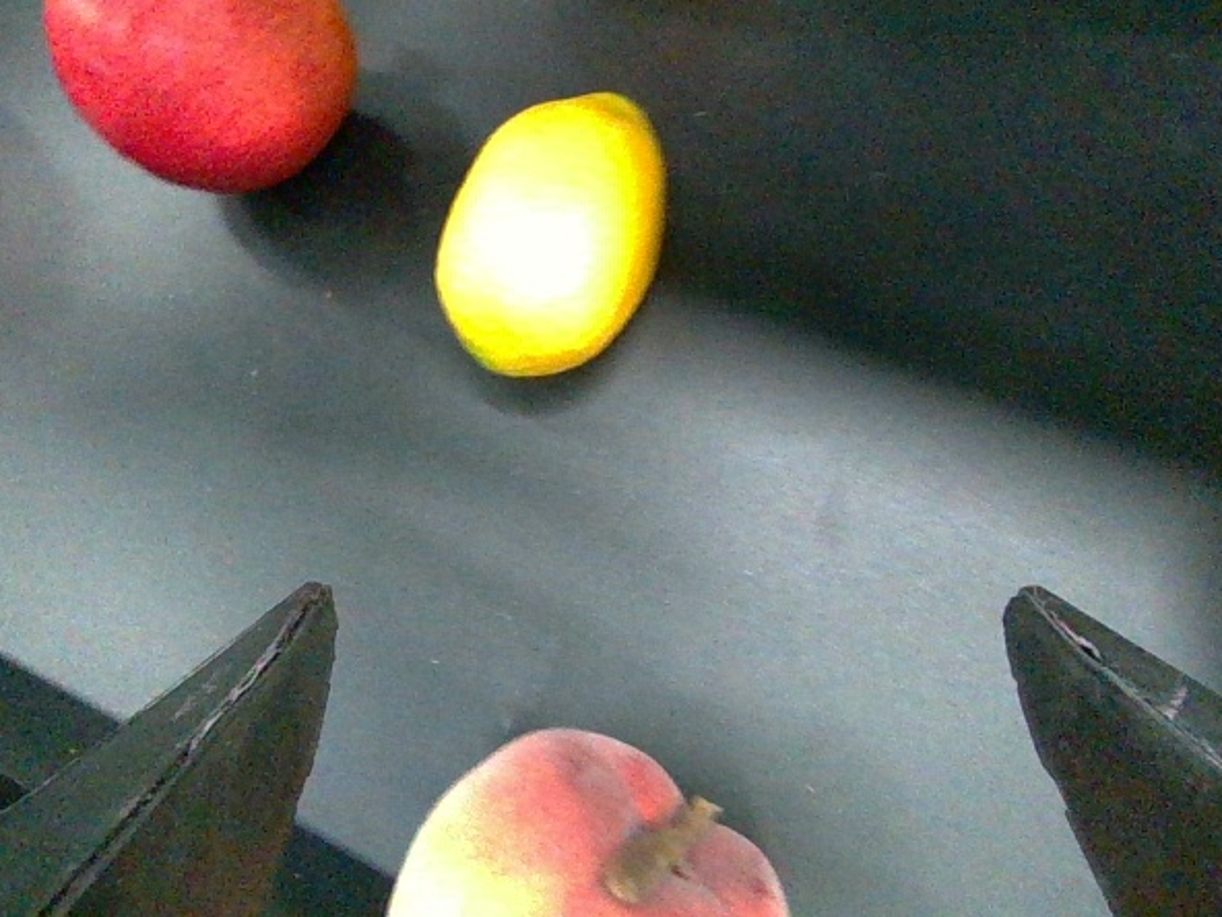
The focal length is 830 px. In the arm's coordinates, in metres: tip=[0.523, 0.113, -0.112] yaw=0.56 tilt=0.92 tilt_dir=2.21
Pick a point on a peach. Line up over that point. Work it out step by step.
Peach: at (585, 837)
Spot straight below the gripper: (667, 698)
Gap right in the picture ≈ -0.016 m
Gap up in the picture ≈ -0.030 m
Picture right, in the arm's axes = (cos(yaw), sin(yaw)) = (cos(0.56), sin(0.56)) = (0.847, 0.531)
Picture up, in the arm's axes = (-sin(yaw), cos(yaw)) = (-0.531, 0.847)
Move = gap right × picture right + gap up × picture up = -0.016 × (0.847, 0.531) + (-0.030) × (-0.531, 0.847) = (0.002, -0.034) m
Target = tip + move = (0.523, 0.113) + (0.002, -0.034) = (0.525, 0.079) m
Distance to move = √(0.002² + (-0.034)²) = 0.034 m
Lined up before moving (within 0.02 m)? 0.034 ≥ 0.02, so no
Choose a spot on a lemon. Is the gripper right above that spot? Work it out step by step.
Lemon: at (550, 236)
Spot straight below the gripper: (667, 698)
Gap right in the picture ≈ -0.027 m
Gap up in the picture ≈ 0.104 m
Picture right, in the arm's axes = (cos(yaw), sin(yaw)) = (cos(0.56), sin(0.56)) = (0.847, 0.531)
Picture up, in the arm's axes = (-sin(yaw), cos(yaw)) = (-0.531, 0.847)
Move = gap right × picture right + gap up × picture up = -0.027 × (0.847, 0.531) + 0.104 × (-0.531, 0.847) = (-0.078, 0.074) m
Target = tip + move = (0.523, 0.113) + (-0.078, 0.074) = (0.445, 0.187) m
Distance to move = √((-0.078)² + 0.074²) = 0.108 m
Lined up (within 0.02 m)? 0.108 ≥ 0.02, so no
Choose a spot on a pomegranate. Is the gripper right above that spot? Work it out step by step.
Pomegranate: at (195, 50)
Spot straight below the gripper: (667, 698)
Gap right in the picture ≈ -0.118 m
Gap up in the picture ≈ 0.152 m
Picture right, in the arm's axes = (cos(yaw), sin(yaw)) = (cos(0.56), sin(0.56)) = (0.847, 0.531)
Picture up, in the arm's axes = (-sin(yaw), cos(yaw)) = (-0.531, 0.847)
Move = gap right × picture right + gap up × picture up = -0.118 × (0.847, 0.531) + 0.152 × (-0.531, 0.847) = (-0.181, 0.066) m
Target = tip + move = (0.523, 0.113) + (-0.181, 0.066) = (0.342, 0.179) m
Distance to move = √((-0.181)² + 0.066²) = 0.193 m
Lined up (within 0.02 m)? 0.193 ≥ 0.02, so no
